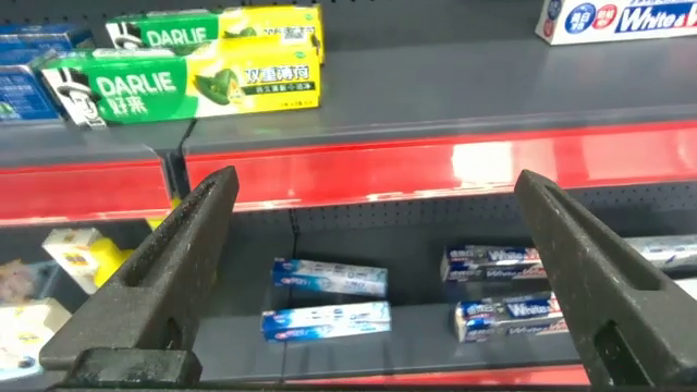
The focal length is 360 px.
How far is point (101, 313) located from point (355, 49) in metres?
0.352

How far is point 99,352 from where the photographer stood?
63mm

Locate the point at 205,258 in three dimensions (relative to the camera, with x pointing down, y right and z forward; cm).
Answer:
(1.6, -3.9, 9.9)

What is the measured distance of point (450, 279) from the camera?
0.651 m

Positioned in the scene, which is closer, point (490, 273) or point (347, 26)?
point (347, 26)

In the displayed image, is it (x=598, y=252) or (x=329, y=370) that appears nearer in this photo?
(x=598, y=252)

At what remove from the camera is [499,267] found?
62.2 cm

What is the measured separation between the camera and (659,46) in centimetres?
30.6

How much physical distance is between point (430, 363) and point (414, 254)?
0.209m

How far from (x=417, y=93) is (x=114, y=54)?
0.767 feet

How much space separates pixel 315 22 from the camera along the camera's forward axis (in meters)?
0.310

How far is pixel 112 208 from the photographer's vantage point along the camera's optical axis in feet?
0.924

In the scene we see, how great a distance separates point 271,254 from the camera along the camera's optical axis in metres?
0.726

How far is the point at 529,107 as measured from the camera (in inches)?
9.76

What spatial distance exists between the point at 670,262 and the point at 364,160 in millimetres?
635

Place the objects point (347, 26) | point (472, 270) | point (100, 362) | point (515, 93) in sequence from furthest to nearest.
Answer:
point (472, 270), point (347, 26), point (515, 93), point (100, 362)

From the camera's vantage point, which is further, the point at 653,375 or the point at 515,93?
the point at 515,93

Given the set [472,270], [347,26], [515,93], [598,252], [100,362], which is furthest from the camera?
[472,270]

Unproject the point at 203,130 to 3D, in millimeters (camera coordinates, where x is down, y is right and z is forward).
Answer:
(-54, -110, 274)

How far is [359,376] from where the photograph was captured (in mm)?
550

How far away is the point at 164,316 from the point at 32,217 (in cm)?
29.5

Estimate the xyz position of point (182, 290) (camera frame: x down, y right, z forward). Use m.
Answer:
(0.021, -0.039, 0.085)

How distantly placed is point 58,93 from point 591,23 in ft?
1.508
